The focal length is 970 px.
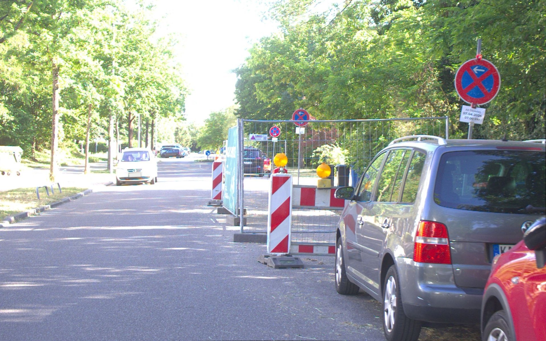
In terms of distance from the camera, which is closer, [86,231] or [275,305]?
[275,305]

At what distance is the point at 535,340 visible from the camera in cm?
483

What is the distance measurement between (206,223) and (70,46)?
1700cm

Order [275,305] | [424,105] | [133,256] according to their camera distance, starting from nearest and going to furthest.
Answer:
[275,305] < [133,256] < [424,105]

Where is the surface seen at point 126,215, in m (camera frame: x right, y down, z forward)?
(-3.35, 1.12, 22.52)

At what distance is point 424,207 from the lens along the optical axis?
7203mm

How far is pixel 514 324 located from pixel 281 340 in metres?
2.83

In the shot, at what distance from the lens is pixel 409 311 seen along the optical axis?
709cm

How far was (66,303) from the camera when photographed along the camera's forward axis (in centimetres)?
973

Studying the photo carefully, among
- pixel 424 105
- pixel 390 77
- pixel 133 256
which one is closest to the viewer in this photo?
pixel 133 256

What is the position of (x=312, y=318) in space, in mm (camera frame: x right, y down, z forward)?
(375, 1380, 8907)

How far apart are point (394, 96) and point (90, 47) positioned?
60.4 feet

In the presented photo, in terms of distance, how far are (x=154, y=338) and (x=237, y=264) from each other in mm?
4949

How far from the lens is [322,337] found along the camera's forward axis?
8.03 m

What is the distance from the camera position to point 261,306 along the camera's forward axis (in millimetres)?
9411

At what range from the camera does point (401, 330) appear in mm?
7453

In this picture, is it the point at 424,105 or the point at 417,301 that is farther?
the point at 424,105

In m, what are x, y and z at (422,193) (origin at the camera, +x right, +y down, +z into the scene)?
(1.18, 0.21, 7.65)

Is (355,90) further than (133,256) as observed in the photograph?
Yes

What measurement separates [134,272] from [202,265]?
104cm

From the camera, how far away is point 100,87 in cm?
4950

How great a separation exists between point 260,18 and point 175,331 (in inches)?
946

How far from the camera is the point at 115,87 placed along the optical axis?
50.2 metres
